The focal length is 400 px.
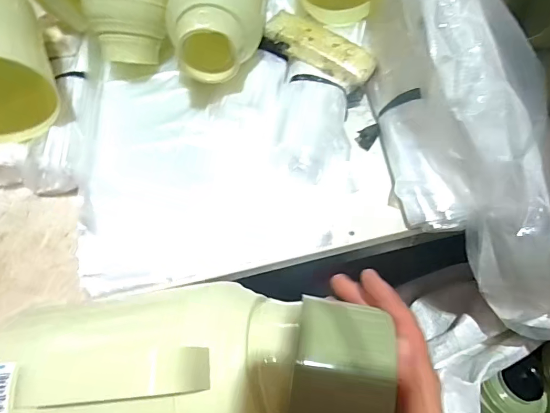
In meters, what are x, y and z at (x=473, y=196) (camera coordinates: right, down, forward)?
(0.237, -0.012, 0.482)

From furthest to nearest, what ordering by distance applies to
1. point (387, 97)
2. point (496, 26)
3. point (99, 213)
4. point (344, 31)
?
point (344, 31), point (387, 97), point (99, 213), point (496, 26)

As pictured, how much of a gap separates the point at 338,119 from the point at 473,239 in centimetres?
23.3

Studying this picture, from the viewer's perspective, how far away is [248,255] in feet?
1.644

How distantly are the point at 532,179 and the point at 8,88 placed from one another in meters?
0.644

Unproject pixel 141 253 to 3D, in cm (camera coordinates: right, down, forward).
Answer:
(-16.9, 6.0, 51.1)

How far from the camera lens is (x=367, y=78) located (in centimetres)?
59.2

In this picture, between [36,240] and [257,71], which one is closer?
[36,240]

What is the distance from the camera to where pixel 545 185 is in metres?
0.448

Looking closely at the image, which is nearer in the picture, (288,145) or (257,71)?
(288,145)

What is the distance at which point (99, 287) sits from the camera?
487 millimetres

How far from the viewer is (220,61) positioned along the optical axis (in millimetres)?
516

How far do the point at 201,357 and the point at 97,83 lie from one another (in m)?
0.515

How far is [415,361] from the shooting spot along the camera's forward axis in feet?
0.890

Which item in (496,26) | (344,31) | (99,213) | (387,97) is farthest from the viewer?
(344,31)

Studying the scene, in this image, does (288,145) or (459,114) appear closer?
(459,114)

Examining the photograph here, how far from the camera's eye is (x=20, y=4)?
1.788 feet

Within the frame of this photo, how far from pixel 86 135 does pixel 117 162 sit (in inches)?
2.70

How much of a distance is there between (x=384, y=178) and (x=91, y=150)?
1.338 ft

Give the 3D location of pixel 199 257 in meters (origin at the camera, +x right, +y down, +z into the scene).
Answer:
(-0.095, 0.065, 0.507)

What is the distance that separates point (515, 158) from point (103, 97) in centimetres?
56.0

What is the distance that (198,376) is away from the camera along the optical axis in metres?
0.236

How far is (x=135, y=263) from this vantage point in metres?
0.507
